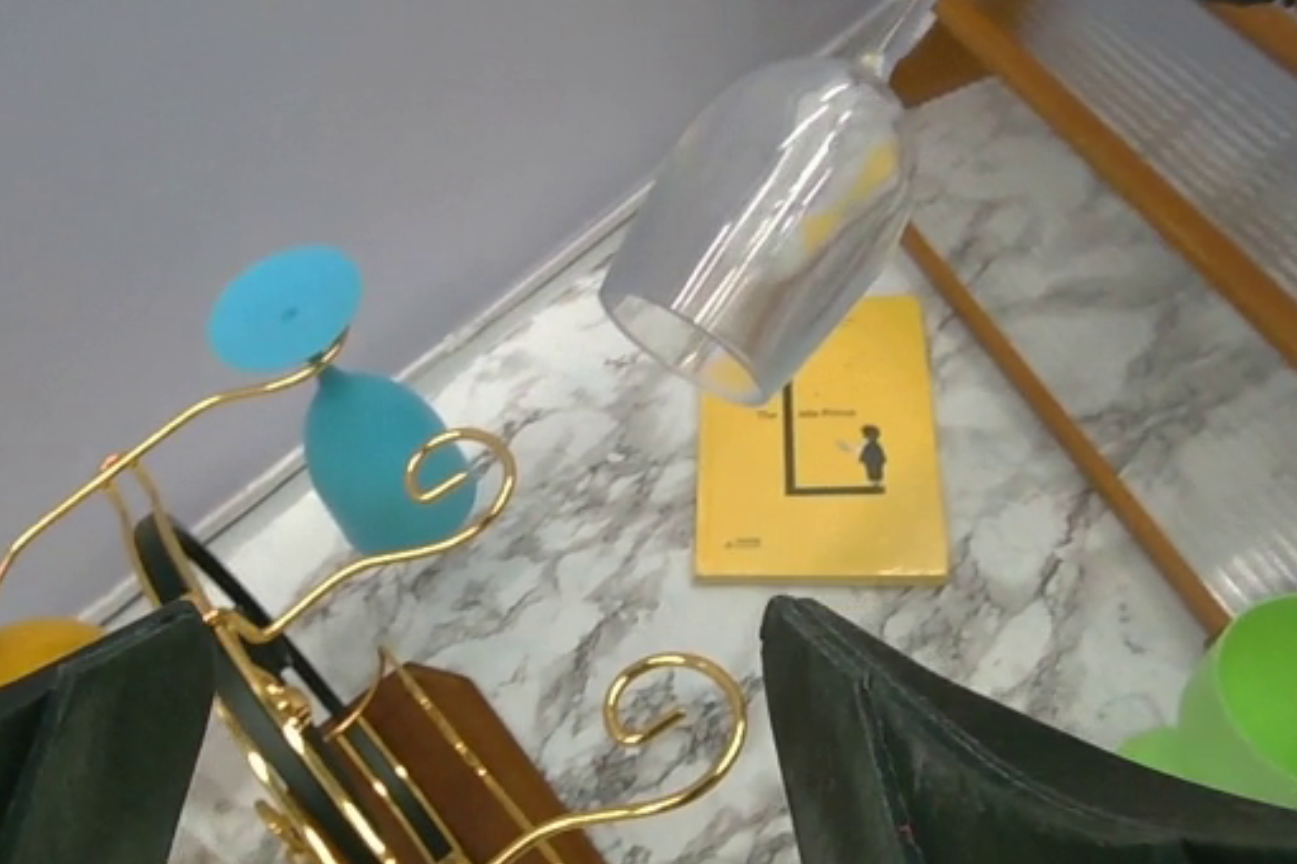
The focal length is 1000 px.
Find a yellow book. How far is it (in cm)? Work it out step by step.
Pixel: (819, 482)
Endpoints: (700, 439), (936, 439)
Size in pixels = 936 - 700 = 236 px
Real size ≈ 14.7 cm
Distance from the camera = focal length * real size / size in pixels = 1000 * 14.7 / 236 = 62.3 cm
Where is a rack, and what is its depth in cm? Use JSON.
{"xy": [1209, 130], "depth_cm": 63.2}
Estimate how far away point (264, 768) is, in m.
0.314
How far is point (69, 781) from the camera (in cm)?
10.2
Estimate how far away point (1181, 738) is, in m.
0.419
